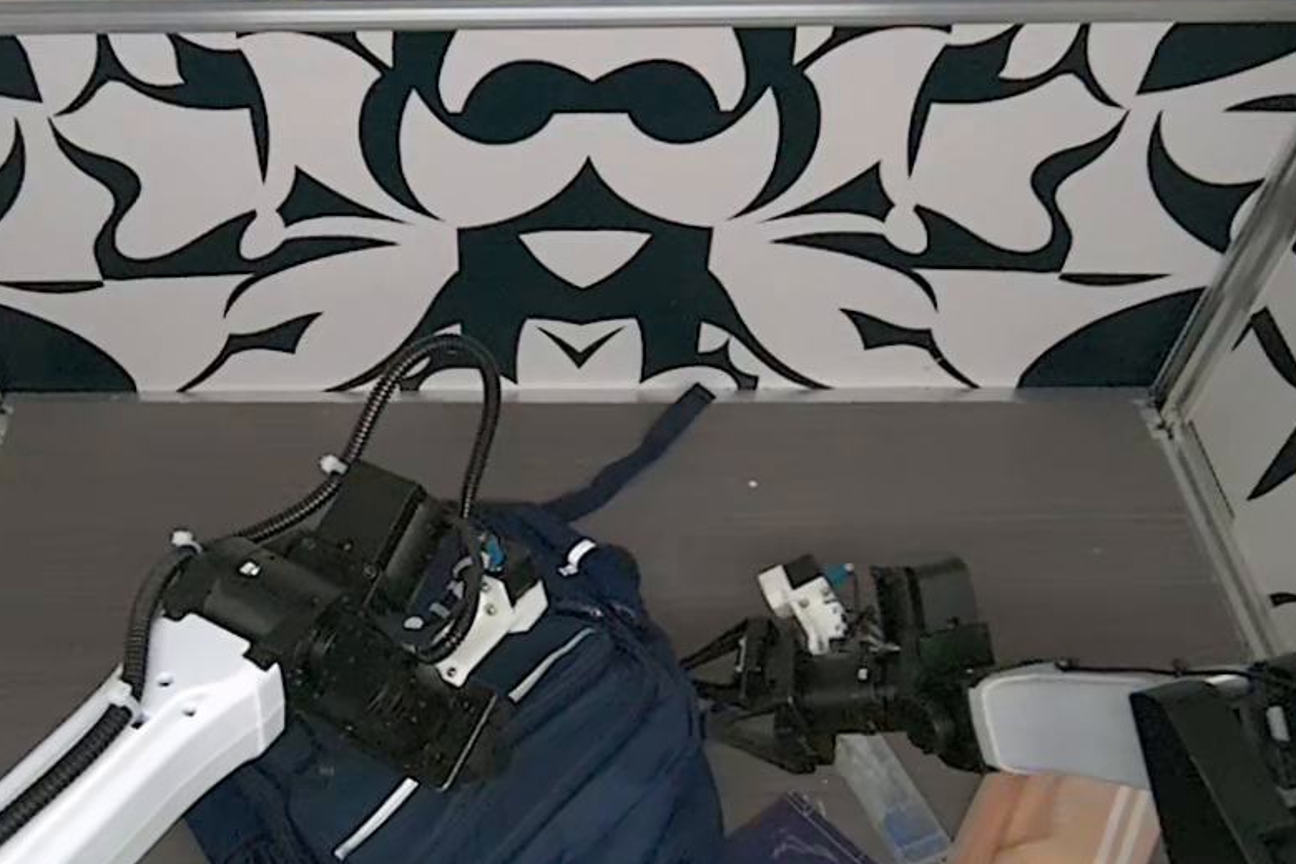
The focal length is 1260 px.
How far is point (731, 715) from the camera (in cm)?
97.3
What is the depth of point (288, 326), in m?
1.227
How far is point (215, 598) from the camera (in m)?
0.570
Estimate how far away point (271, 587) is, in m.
0.568
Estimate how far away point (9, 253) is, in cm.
115.8
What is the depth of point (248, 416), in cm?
123.9
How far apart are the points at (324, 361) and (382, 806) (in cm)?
57.3
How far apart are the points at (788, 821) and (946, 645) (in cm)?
21.0
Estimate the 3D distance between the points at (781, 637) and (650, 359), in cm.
45.5
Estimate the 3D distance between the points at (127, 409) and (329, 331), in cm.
22.6
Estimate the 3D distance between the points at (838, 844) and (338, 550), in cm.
49.9
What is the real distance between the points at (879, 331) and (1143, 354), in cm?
27.8
